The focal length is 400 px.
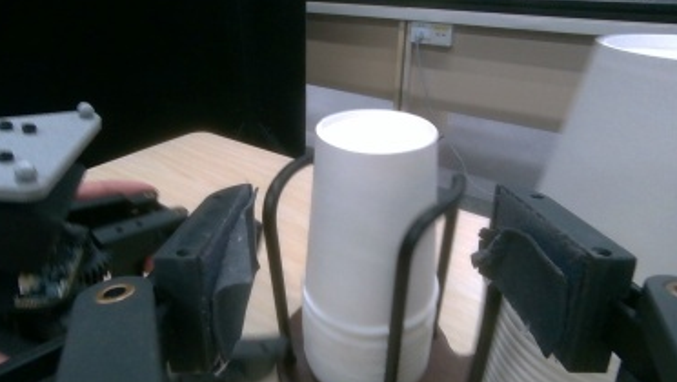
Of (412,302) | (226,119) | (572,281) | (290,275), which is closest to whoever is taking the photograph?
(572,281)

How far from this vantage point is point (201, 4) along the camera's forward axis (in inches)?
51.62

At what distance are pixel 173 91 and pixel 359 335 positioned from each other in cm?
140.6

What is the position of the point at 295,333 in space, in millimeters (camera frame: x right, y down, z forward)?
(-27, 91, 253)

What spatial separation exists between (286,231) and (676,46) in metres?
0.304

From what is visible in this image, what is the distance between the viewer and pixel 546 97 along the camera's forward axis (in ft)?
4.507

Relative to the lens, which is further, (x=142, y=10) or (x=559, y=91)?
(x=559, y=91)

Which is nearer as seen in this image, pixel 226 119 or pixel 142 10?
pixel 142 10

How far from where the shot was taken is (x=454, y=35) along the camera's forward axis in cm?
147.4

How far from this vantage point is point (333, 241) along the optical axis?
0.581 ft

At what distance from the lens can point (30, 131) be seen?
0.139 meters

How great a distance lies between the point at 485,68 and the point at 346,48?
2.060ft

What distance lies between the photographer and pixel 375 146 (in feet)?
0.522

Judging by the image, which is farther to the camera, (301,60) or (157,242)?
(301,60)

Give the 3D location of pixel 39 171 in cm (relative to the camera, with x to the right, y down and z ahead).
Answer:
(-9.4, -0.6, 12.3)

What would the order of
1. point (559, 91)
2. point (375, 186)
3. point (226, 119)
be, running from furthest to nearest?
point (226, 119) → point (559, 91) → point (375, 186)

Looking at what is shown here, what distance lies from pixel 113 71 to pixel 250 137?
52.7 centimetres

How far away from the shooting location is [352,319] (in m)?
0.187

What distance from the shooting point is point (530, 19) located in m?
1.290

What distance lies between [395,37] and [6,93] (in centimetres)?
131.6

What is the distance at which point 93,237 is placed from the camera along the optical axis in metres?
0.183

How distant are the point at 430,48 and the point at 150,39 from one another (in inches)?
40.01

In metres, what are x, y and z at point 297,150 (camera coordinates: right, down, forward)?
(-0.165, -0.165, 1.600)
